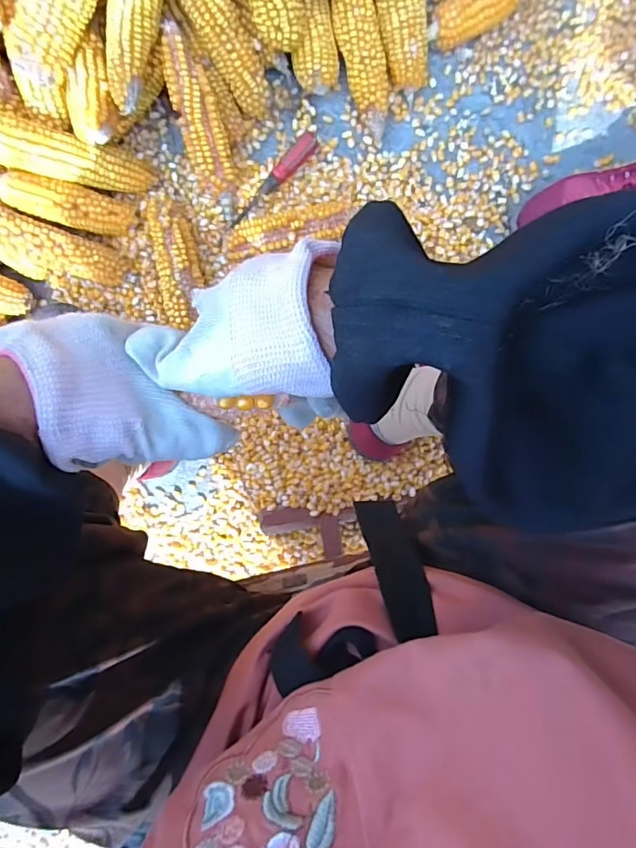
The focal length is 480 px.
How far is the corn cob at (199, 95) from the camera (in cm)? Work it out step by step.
Opposite edges: (168, 18), (222, 191)
True span across the view ≈ 19.5 cm
Apparent span = √((222 - 168)² + (191 - 18)²) = 181 px
Distance from the camera = focal length × true span / apparent span = 480 × 19.5 / 181 = 51.7 cm
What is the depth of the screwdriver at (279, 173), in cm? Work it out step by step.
Opposite edges: (317, 139), (230, 227)
True span across the view ≈ 14.4 cm
Apparent span = √((317 - 230)² + (227 - 139)²) = 124 px
Distance from the camera = focal length × true span / apparent span = 480 × 14.4 / 124 = 55.7 cm
